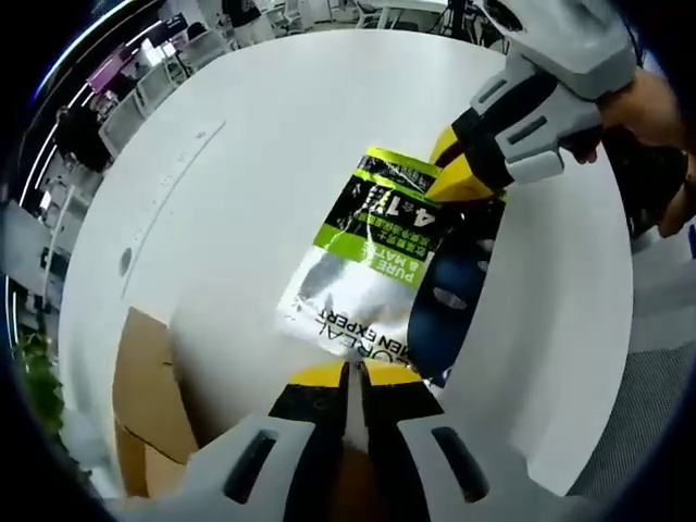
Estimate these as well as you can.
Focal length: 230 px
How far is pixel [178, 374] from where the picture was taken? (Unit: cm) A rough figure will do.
14 cm
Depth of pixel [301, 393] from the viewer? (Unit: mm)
72 mm
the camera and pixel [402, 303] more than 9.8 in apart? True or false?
false
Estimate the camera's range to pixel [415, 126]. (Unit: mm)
191 mm
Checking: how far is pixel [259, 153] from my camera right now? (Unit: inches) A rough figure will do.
8 in
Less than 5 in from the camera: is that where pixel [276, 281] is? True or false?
false
